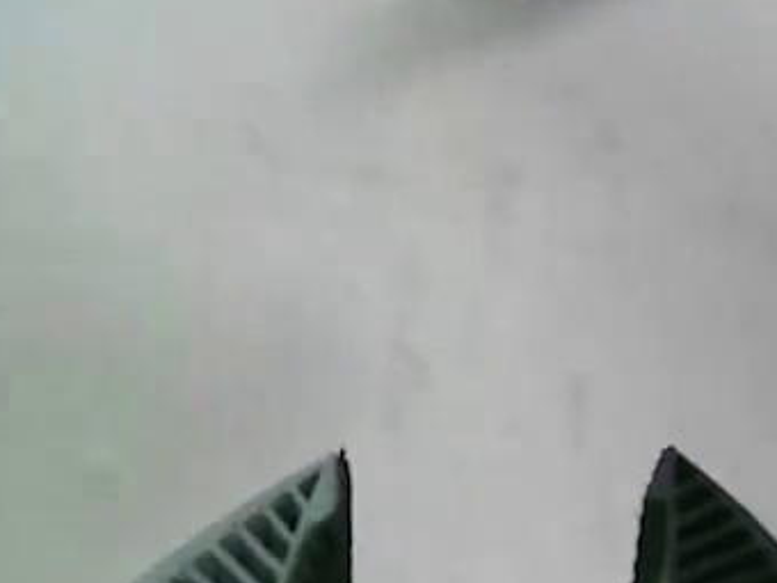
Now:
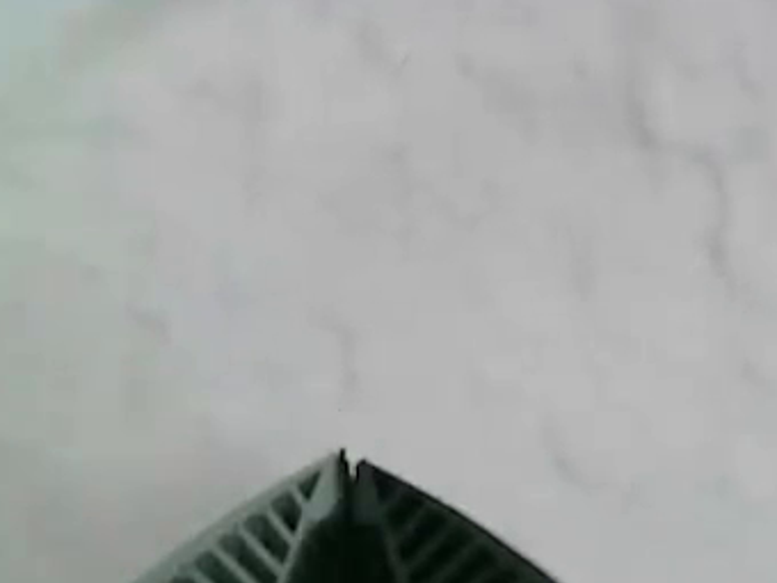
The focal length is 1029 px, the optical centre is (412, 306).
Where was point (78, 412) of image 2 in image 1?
[334, 424]
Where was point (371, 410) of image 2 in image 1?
[578, 451]
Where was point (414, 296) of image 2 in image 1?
[617, 362]
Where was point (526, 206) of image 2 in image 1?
[715, 298]
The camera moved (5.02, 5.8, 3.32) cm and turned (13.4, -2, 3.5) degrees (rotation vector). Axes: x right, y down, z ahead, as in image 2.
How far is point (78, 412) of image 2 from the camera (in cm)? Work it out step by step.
Match in image 1: (334, 424)
Lens distortion: small
Corrected for the turn = (334, 424) rotated by (-13.4, 2, -3.5) degrees = (382, 683)
Shift in x = 382 - 78 = 304 px
Pixels from centre = 382 - 412 = -30 px
Depth = (focal length * move right - pixels from centre * move ahead) / shift = (1029 * 5.02 - (-30) * 3.32) / 304 = (5165.58 - (-99.6)) / 304 = 5265.18 / 304 = 17.3 cm
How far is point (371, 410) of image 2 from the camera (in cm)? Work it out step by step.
Match in image 1: (578, 451)
Lens distortion: small
Corrected for the turn = (578, 451) rotated by (-13.4, 2, -3.5) degrees = (644, 699)
Shift in y = 699 - 410 = 289 px
Pixels from centre = 699 - 306 = 393 px
Depth = (focal length * move down - pixels from centre * move ahead) / shift = (1029 * 5.8 - 393 * 3.32) / 289 = (5968.2 - 1304.76) / 289 = 4663.44 / 289 = 16.1 cm
